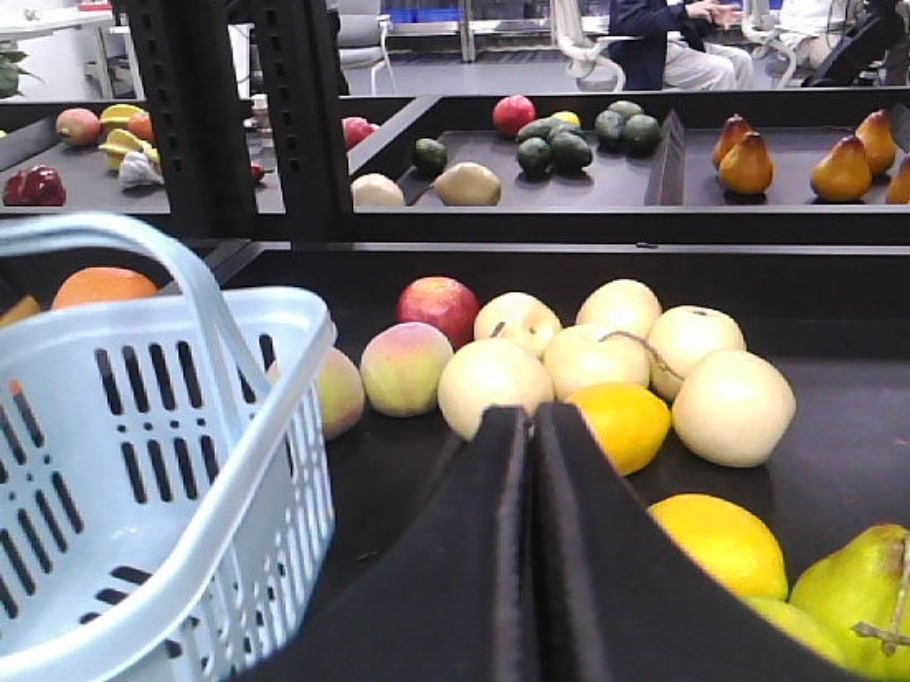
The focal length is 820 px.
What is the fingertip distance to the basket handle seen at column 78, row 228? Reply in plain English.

The straight-line distance between the gripper tips and the basket handle seen at column 78, row 228 is 360 mm.

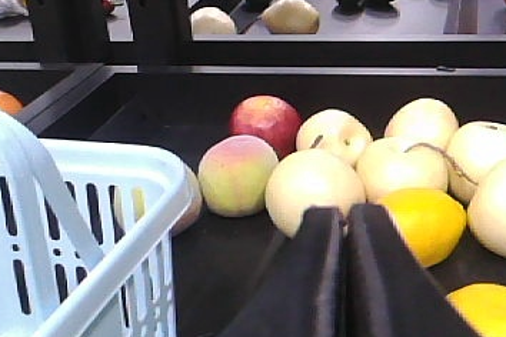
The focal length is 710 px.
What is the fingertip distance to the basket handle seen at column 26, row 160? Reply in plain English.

The straight-line distance between the gripper tips and the basket handle seen at column 26, row 160 is 218 mm.

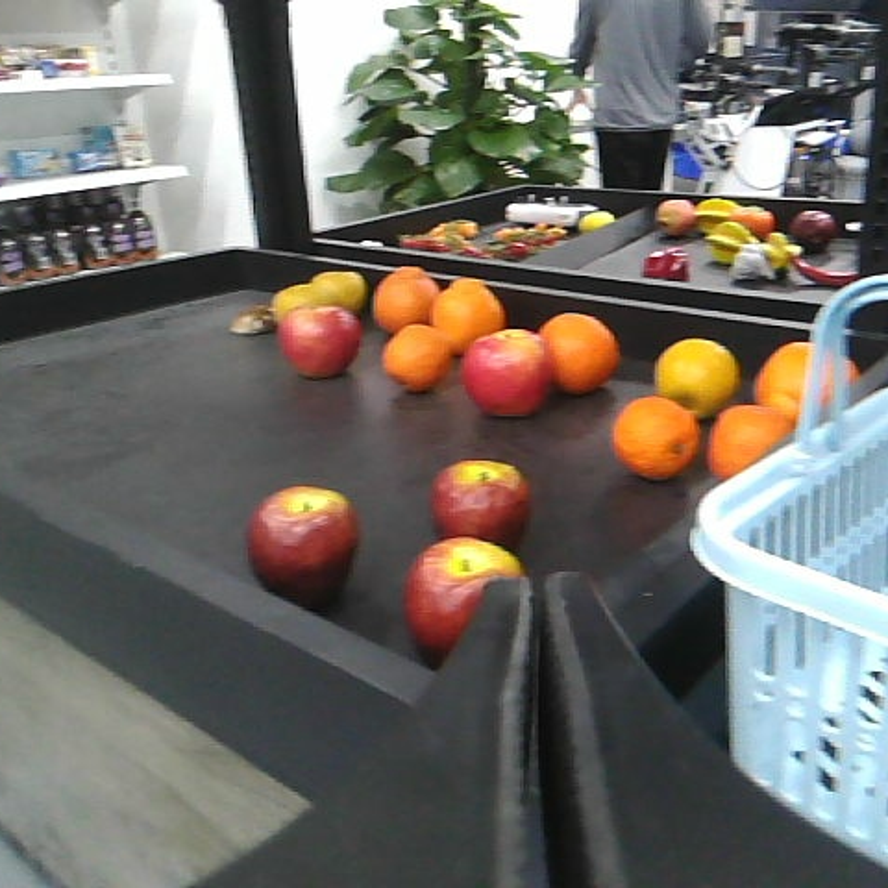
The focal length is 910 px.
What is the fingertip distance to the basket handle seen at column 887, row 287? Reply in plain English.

The straight-line distance between the gripper tips and the basket handle seen at column 887, row 287 is 374 mm.

